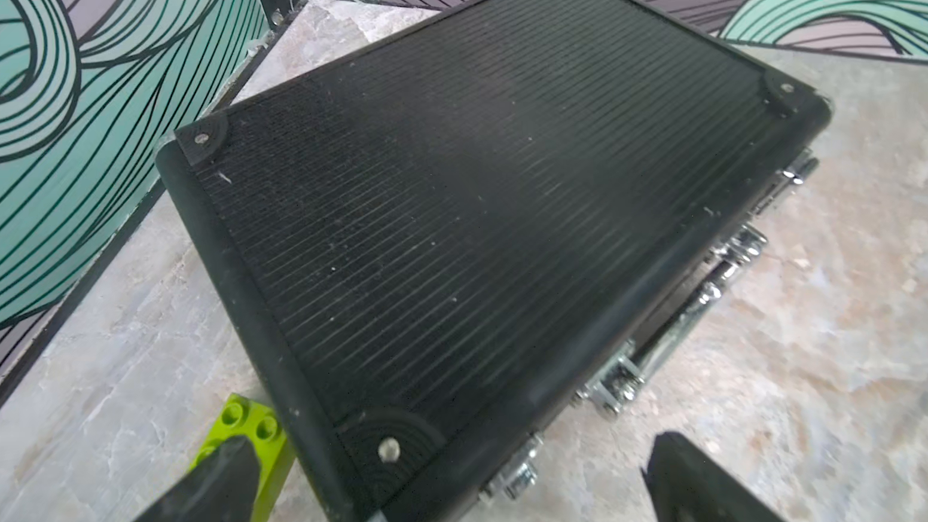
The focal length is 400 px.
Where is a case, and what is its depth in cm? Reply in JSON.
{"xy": [475, 225], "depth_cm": 16.5}
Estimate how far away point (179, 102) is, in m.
0.34
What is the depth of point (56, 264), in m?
0.26
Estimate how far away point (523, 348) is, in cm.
13.8
